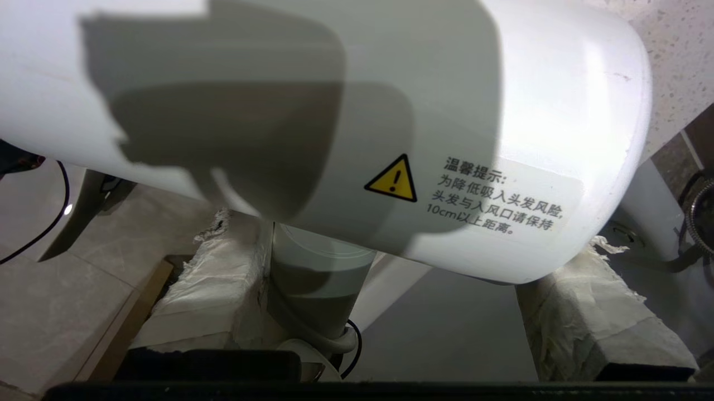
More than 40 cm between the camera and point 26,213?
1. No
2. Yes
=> 2. Yes
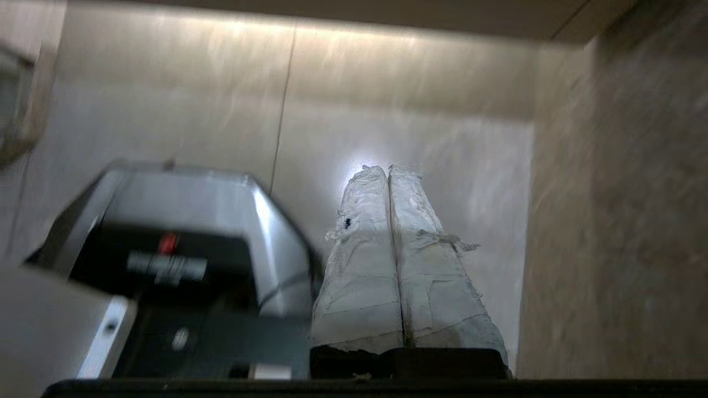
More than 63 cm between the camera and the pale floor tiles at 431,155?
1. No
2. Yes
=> 2. Yes
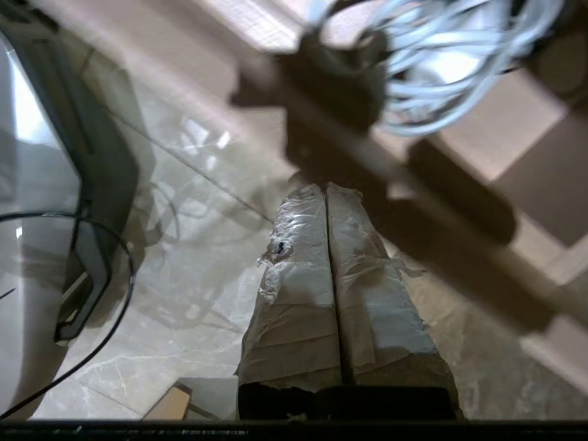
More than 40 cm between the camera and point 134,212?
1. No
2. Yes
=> 2. Yes
